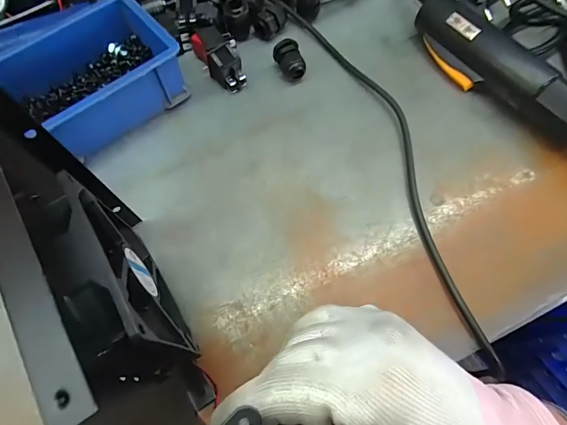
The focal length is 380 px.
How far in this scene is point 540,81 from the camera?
0.968ft

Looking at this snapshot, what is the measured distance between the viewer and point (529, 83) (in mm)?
299

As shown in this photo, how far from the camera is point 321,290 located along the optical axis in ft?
0.88

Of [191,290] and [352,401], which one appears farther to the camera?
[191,290]

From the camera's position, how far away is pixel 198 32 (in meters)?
0.35

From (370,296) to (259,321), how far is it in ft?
0.26

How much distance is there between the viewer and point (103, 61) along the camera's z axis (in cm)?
34.7

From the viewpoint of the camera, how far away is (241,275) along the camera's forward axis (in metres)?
0.27

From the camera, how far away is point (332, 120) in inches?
12.97

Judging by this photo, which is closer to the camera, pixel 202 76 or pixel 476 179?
pixel 476 179

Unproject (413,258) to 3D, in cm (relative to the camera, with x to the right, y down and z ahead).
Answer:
(9.5, 3.4, 27.7)

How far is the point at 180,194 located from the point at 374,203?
15.7 centimetres

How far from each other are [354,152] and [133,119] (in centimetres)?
19.0

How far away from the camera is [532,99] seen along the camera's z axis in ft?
0.99

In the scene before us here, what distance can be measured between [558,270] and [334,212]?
23.9 centimetres

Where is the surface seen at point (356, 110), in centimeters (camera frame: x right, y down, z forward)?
(6.5, -9.0, 33.4)

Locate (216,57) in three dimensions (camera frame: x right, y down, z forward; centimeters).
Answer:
(-5.7, -13.4, 32.6)

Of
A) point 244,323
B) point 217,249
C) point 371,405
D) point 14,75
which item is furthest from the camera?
point 14,75

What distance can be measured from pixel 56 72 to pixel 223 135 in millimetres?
158

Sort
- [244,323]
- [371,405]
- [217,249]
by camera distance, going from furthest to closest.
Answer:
[217,249]
[244,323]
[371,405]

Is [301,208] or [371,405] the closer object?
[371,405]

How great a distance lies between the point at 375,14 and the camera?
1.279 feet

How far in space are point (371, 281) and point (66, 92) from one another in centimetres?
30.8
